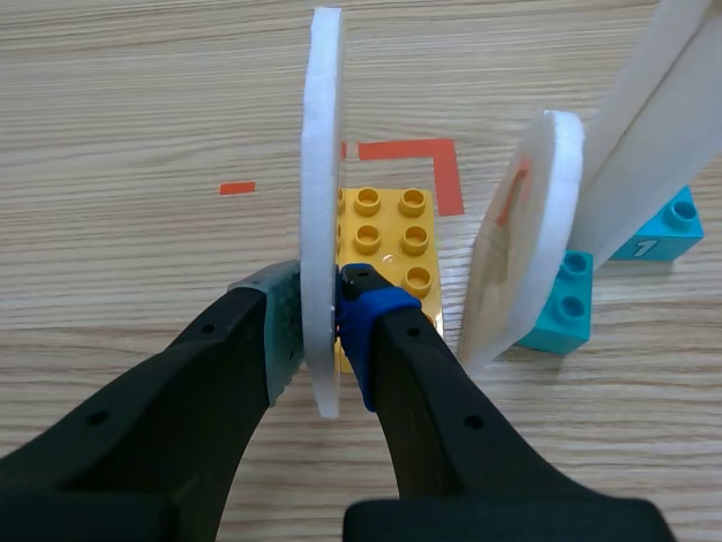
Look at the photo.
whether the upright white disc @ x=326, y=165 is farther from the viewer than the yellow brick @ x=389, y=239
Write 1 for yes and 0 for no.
0
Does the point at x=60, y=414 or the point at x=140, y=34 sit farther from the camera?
point at x=140, y=34
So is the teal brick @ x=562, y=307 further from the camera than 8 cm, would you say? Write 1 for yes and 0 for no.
1
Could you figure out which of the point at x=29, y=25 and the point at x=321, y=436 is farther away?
point at x=29, y=25
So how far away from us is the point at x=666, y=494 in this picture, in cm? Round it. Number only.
14
